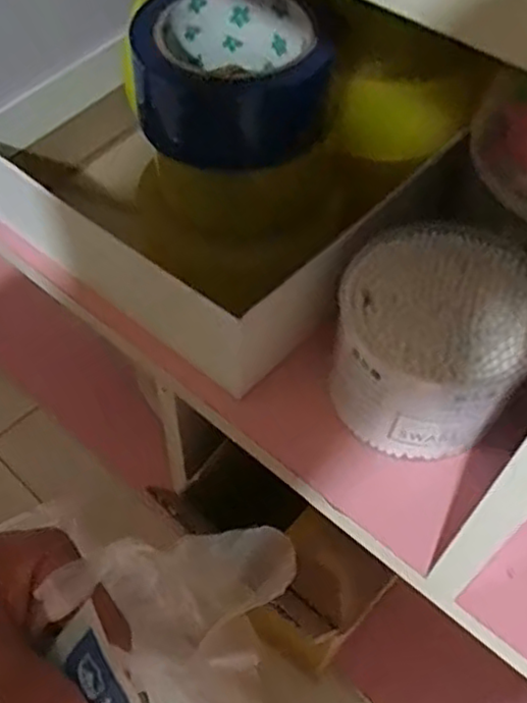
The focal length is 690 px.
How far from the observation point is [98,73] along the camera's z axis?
19.57 inches

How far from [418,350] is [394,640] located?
34.9 centimetres

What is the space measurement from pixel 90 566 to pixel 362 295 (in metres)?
0.203

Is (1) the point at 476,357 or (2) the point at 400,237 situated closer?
(1) the point at 476,357

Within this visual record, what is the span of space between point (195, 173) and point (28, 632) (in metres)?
0.269

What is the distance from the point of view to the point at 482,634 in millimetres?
341

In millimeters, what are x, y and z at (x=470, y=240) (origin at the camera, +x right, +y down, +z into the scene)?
(106, -54, 391)

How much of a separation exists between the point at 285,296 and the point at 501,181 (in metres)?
0.124

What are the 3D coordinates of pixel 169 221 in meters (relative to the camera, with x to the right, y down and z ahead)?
(-0.057, -0.074, 0.426)

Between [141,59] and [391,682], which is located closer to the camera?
[141,59]

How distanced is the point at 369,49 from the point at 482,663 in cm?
46.3

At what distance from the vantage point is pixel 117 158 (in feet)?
1.788

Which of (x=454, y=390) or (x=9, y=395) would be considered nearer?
(x=454, y=390)

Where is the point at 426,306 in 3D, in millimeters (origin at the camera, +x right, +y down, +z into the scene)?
(78, -20, 360)

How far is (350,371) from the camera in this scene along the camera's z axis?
14.28 inches

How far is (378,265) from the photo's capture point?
0.377m

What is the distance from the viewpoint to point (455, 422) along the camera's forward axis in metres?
0.356

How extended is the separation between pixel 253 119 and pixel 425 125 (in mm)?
138

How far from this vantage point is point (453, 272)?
1.229 feet

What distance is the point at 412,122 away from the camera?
463mm

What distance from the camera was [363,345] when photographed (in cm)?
35.2

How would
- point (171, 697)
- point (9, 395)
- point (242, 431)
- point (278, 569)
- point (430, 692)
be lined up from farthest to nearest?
point (9, 395)
point (430, 692)
point (242, 431)
point (278, 569)
point (171, 697)

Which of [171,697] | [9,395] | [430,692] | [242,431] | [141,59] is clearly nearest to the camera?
[171,697]
